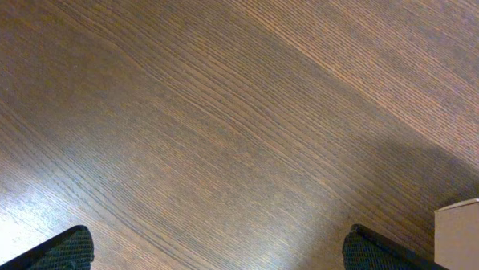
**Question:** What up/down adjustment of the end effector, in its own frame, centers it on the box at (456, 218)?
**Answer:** 3.8 inches down

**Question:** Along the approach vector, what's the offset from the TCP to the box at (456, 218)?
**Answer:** ~4.6 inches

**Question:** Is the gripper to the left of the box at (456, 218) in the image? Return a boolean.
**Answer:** true

